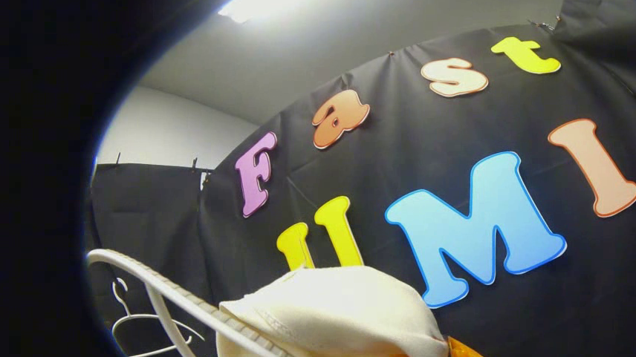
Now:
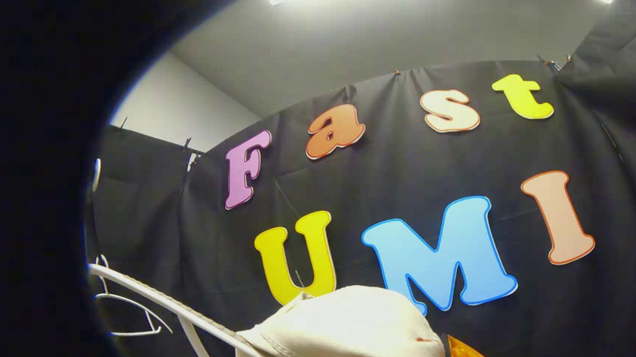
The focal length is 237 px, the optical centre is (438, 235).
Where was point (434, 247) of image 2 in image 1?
[466, 213]
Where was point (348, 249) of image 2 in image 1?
[373, 231]
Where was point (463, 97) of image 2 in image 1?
[465, 63]
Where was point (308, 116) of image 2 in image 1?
[310, 110]
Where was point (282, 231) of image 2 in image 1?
[302, 226]
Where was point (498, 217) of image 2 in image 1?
[530, 171]
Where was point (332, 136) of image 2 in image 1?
[337, 122]
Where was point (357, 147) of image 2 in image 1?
[364, 127]
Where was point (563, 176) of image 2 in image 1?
[589, 123]
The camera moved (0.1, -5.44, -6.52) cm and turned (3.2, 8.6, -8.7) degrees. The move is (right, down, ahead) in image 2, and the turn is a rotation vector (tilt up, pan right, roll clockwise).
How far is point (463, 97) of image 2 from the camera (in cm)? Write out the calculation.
Match in image 1: (465, 63)
Lens distortion: too large to triangulate
Depth ≈ 68.6 cm
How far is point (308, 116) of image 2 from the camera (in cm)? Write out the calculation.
Match in image 1: (310, 110)
Lens distortion: too large to triangulate
Depth ≈ 69.7 cm
